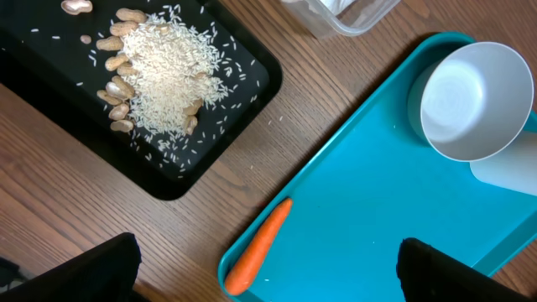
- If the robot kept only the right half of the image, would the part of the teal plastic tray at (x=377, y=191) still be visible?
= yes
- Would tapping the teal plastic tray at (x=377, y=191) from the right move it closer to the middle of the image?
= yes
